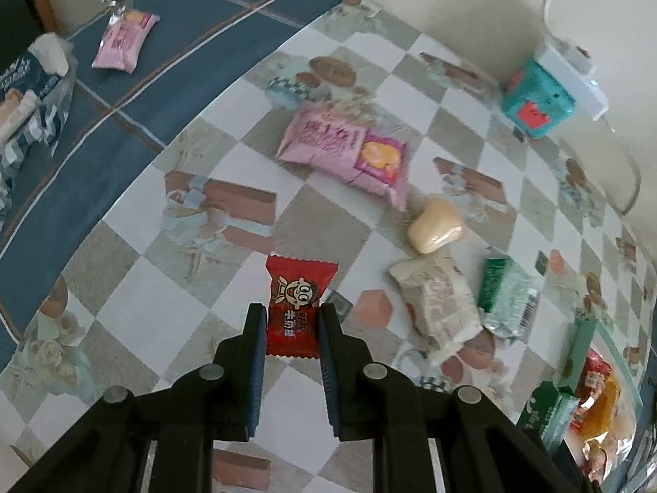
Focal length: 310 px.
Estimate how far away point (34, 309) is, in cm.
18.6
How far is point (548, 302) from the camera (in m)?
0.24
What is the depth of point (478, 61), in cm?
33.6
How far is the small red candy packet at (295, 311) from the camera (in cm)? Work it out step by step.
Physical size ≈ 4.1 cm
Endpoints: (290, 357), (302, 259)
Size in pixels = √((302 - 290)² + (357 - 259)²) = 99 px
Depth = focal length × physical size / size in pixels = 310 × 4.1 / 99 = 12.8 cm
